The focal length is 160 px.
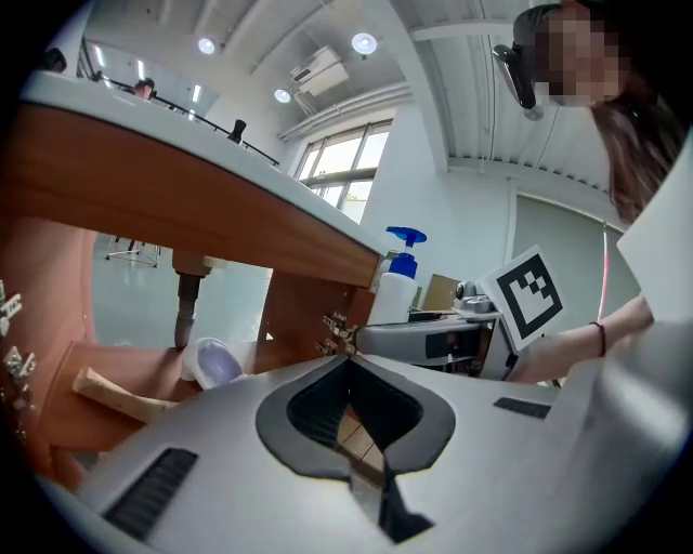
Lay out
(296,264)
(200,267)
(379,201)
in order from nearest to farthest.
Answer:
1. (296,264)
2. (200,267)
3. (379,201)

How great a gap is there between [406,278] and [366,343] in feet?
0.241

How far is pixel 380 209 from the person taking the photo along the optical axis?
2686mm

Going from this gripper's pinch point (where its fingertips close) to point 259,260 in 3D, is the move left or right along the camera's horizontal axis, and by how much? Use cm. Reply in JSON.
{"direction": "left", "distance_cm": 9.7}

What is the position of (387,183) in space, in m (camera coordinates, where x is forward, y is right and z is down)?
(2.672, 0.691, -1.628)

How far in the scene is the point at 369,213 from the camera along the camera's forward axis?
279.6 cm

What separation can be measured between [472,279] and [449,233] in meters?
0.710

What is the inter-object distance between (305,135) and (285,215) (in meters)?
6.607

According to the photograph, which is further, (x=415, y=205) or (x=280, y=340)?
(x=415, y=205)

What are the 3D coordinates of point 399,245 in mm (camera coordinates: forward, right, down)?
(2456, 783, -453)

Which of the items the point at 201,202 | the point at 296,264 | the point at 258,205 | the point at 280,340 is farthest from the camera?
the point at 280,340

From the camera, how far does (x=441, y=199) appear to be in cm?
214.0

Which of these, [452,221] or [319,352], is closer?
[319,352]

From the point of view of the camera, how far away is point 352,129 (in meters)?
3.805

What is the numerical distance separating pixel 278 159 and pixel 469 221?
21.379 ft

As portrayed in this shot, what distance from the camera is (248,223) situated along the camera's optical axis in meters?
0.132

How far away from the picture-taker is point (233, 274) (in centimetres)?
154.0

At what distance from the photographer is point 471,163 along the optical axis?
181.5cm

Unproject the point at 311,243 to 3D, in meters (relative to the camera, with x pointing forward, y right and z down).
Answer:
(0.198, -0.046, -0.037)

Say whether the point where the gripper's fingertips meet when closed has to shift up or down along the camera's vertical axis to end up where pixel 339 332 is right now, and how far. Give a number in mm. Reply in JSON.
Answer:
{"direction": "down", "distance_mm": 67}

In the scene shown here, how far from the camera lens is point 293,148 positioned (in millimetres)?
4837

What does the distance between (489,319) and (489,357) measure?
0.029 meters

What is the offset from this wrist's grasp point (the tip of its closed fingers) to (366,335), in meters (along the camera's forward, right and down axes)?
(0.025, 0.008, 0.000)

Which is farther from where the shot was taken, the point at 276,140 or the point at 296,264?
the point at 276,140

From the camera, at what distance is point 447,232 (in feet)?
6.783

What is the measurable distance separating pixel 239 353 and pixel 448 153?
10.461 feet

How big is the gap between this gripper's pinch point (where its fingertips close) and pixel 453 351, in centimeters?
7.8
